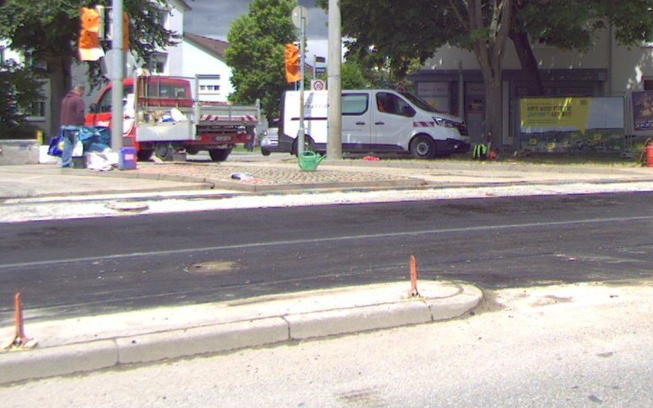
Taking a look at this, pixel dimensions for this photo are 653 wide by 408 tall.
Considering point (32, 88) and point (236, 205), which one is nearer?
point (236, 205)

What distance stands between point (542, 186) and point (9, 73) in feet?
106

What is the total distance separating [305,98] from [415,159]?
542cm

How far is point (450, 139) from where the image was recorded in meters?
20.4

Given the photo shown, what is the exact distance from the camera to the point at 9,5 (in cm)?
3122

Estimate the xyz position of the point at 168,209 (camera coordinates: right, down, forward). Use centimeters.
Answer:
(-197, 4, 1013)

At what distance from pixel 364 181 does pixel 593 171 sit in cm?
492

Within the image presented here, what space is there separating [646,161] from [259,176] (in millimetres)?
8258

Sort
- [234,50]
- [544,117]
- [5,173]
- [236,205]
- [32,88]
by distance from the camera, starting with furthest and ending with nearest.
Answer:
[234,50] > [32,88] > [544,117] > [5,173] > [236,205]

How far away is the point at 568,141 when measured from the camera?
2496 cm

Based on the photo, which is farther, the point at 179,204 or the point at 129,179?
the point at 129,179

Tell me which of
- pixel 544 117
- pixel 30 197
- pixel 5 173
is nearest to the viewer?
pixel 30 197

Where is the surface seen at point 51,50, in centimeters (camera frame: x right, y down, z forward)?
(-1232, -670, 3567)

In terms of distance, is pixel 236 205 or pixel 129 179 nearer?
pixel 236 205

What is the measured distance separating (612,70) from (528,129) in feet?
33.5

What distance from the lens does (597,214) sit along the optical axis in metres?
9.70

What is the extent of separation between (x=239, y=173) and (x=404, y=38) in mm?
8576

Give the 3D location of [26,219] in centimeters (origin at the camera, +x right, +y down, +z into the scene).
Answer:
(-338, 13, 925)

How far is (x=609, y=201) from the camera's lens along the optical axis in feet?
35.1

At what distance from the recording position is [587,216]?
375 inches

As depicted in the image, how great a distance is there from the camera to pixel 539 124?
2529 centimetres

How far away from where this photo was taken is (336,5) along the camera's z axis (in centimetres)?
1906

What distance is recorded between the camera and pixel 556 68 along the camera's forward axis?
1322 inches
